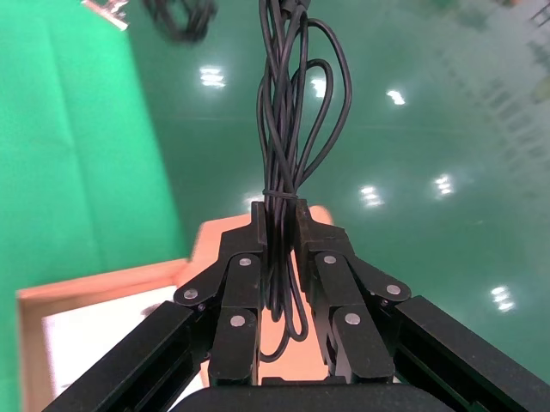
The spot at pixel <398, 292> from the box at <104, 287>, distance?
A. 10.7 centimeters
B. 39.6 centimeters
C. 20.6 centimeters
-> B
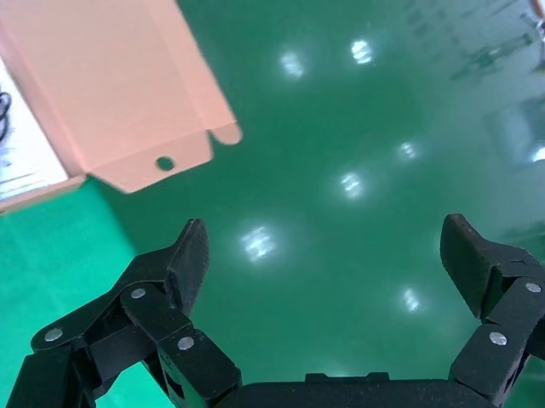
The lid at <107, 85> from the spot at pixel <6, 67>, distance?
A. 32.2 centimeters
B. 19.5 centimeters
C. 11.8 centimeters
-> C
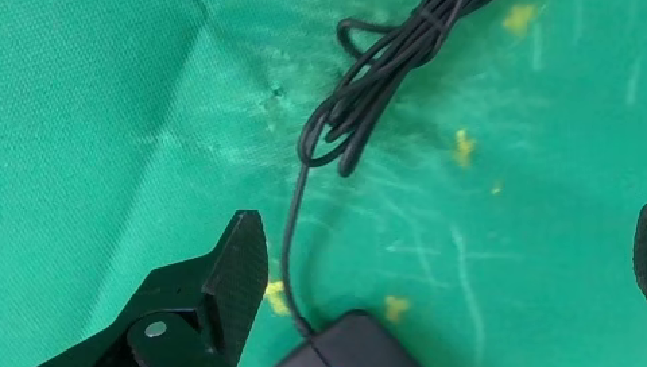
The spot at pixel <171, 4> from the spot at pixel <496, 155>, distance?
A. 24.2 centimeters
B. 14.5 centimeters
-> B
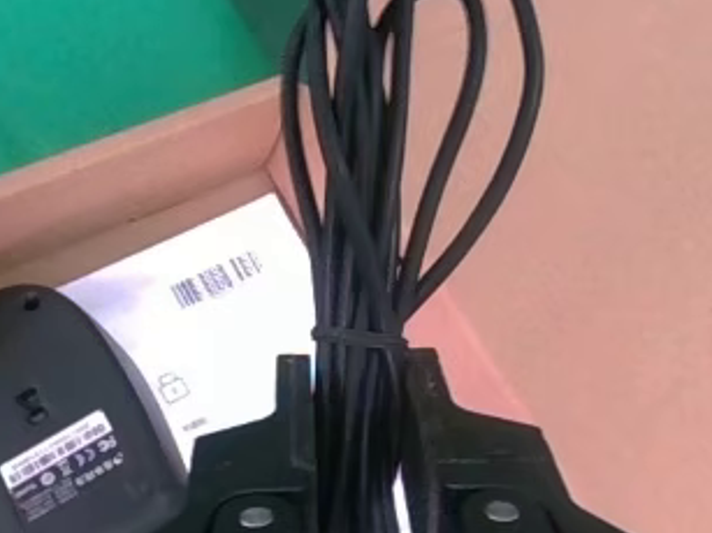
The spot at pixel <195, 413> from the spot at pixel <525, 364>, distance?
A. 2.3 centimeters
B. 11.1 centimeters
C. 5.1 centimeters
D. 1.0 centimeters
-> B
